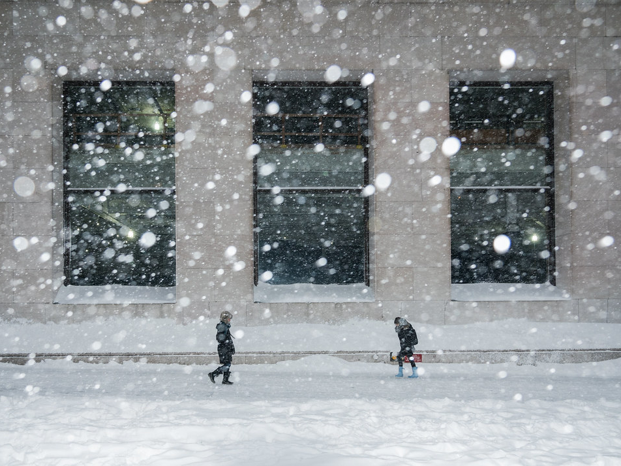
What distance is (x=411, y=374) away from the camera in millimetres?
9152

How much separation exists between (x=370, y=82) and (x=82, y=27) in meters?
7.55

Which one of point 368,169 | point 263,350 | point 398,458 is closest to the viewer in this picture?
point 398,458

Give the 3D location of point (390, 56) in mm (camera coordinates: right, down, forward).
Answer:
(2094, -4627, 11426)

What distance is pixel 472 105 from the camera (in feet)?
40.6

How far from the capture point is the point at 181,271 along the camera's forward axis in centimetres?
1106

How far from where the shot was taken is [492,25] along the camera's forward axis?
11506mm

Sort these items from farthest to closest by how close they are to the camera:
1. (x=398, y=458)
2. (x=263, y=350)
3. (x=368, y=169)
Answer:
(x=368, y=169) → (x=263, y=350) → (x=398, y=458)

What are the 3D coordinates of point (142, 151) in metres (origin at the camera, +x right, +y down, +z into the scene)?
(-4.64, -2.24, 11.96)

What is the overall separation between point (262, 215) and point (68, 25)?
688cm

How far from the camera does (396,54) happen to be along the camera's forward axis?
11.4 m

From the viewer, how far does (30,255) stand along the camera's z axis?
427 inches

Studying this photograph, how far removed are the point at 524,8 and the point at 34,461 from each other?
1381 centimetres

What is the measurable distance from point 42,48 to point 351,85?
804cm

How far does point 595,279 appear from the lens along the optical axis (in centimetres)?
1140

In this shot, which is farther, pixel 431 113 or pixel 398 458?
pixel 431 113

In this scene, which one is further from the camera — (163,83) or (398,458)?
(163,83)

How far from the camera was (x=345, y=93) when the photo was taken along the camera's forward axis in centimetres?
1217

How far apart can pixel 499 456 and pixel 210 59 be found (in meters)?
10.5

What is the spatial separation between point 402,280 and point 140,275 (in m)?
7.12

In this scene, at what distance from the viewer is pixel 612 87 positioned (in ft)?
37.6

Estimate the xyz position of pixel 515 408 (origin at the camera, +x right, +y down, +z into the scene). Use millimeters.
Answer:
(3164, 2703, 6740)

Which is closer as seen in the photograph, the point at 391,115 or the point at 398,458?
the point at 398,458
